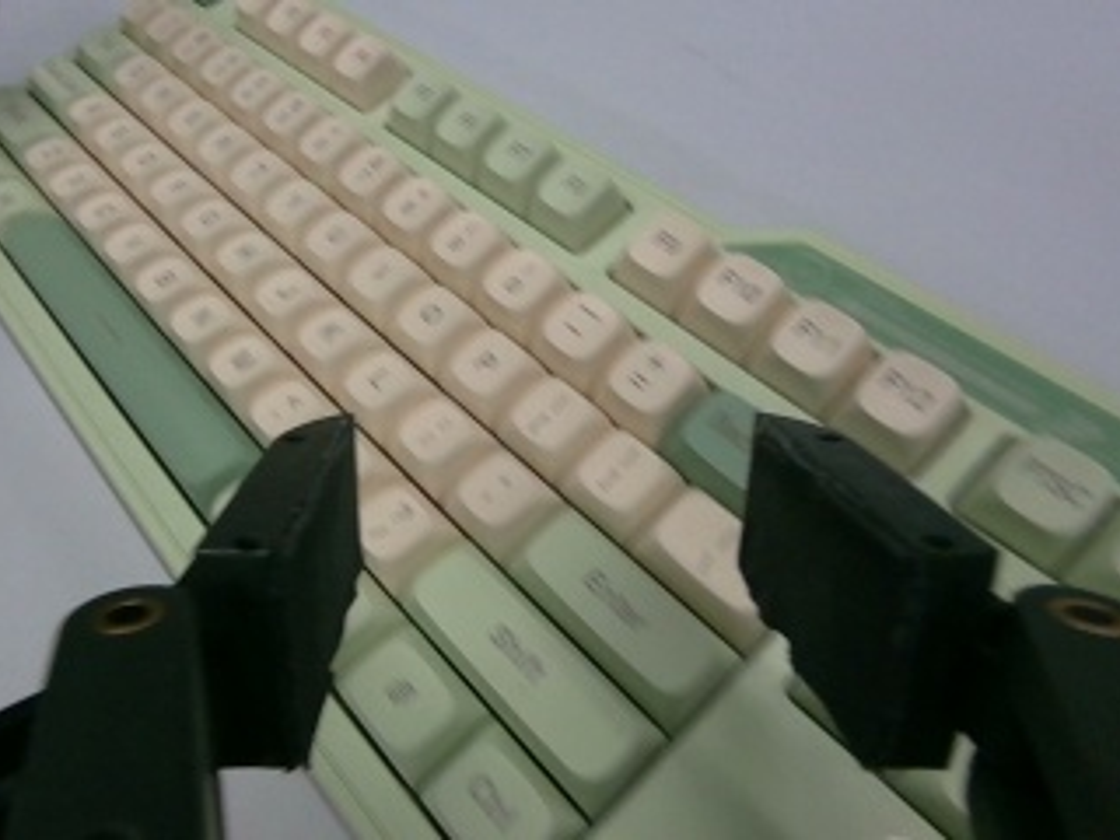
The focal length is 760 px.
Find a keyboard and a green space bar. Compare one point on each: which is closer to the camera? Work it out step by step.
Keyboard: at (278, 236), depth: about 19.9 cm
Green space bar: at (180, 418), depth: about 17.0 cm
Depths: 17.0 < 19.9
Closer: green space bar
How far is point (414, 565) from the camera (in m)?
0.14
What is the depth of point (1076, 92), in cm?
22.9
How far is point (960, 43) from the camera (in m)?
0.25
